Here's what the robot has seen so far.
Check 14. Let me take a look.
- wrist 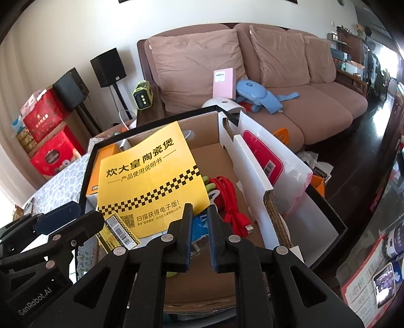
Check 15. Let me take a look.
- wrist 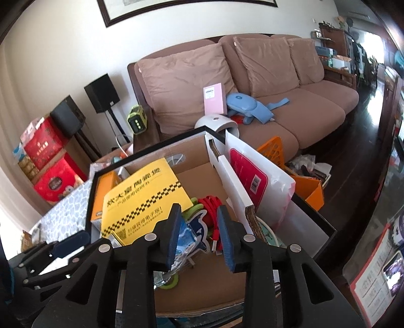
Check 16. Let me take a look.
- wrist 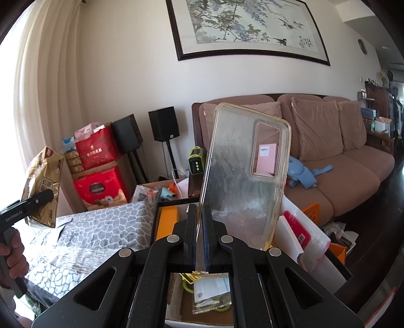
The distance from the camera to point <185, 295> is 16.6 cm.
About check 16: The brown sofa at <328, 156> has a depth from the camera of 89.0 cm.
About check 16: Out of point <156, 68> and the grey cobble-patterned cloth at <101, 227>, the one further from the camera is point <156, 68>.
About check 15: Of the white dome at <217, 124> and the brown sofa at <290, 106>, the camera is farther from the brown sofa.
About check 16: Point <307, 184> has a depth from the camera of 65.4 cm.
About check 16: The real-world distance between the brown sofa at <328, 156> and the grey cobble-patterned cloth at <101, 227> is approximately 143.3 cm.
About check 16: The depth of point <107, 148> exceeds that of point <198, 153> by 11.4 cm.
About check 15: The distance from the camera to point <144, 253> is 6.3 cm.
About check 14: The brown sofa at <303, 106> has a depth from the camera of 67.1 cm.
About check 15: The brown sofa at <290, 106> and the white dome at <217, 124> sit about 53.4 cm from each other.
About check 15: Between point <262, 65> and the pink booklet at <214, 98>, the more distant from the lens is point <262, 65>.
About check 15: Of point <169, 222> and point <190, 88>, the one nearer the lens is point <169, 222>.
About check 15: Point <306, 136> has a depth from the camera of 62.6 cm.
